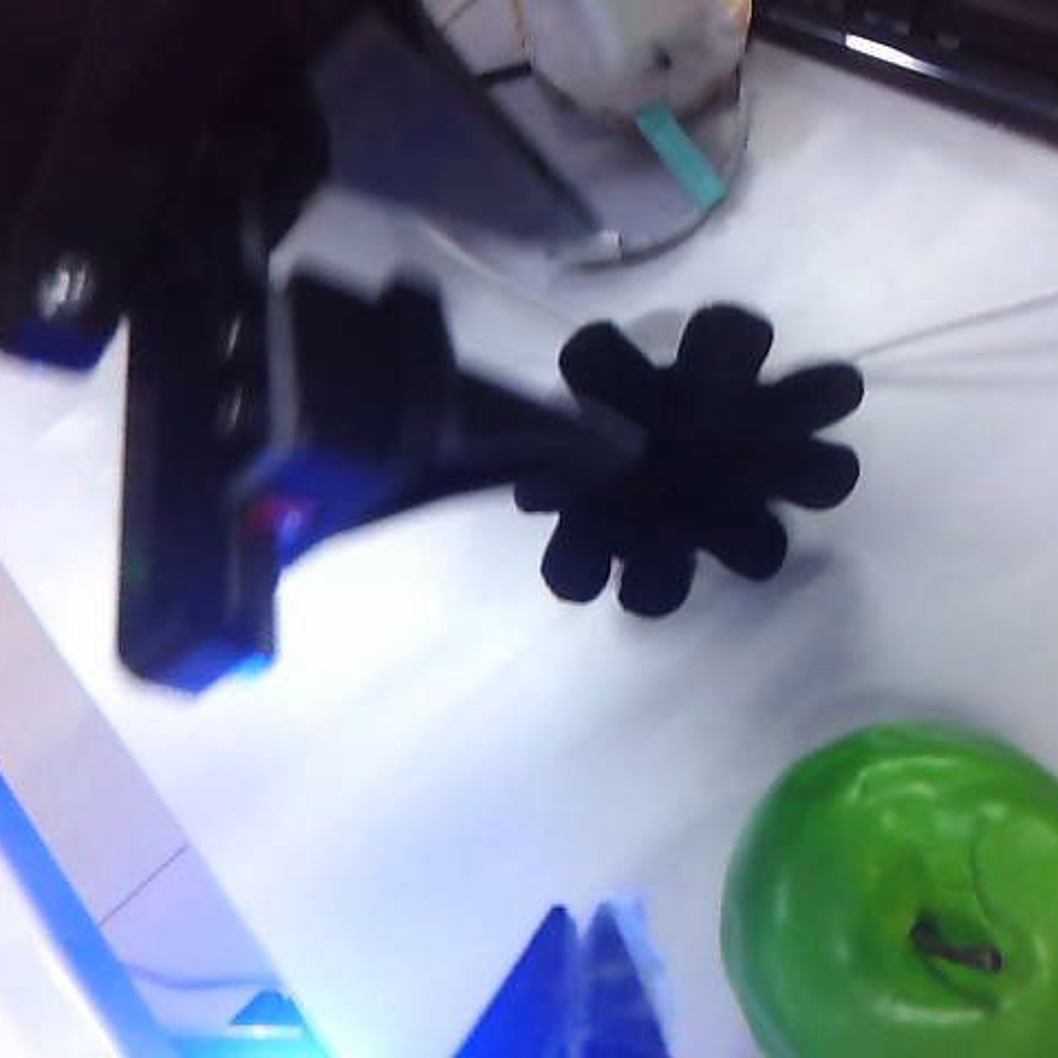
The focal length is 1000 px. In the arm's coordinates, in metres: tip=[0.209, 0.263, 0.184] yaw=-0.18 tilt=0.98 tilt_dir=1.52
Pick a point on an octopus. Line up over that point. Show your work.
Octopus: pixel (693, 452)
Spot straight below the gripper: (730, 944)
Error right in the picture ≈ -0.011 m
Error up in the picture ≈ 0.111 m
Picture right, in the arm's axes = (cos(yaw), sin(yaw)) = (cos(-0.18), sin(-0.18)) = (0.984, -0.179)
Picture up, in the arm's axes = (-sin(yaw), cos(yaw)) = (0.179, 0.984)
Move = error right × picture right + error up × picture up = -0.011 × (0.984, -0.179) + 0.111 × (0.179, 0.984) = (0.009, 0.111) m
Goal = tip + move = (0.209, 0.263) + (0.009, 0.111) = (0.218, 0.374) m
Distance to move = √(0.009² + 0.111²) = 0.111 m
Already lined up (within 0.02 m)? 0.111 ≥ 0.02, so no
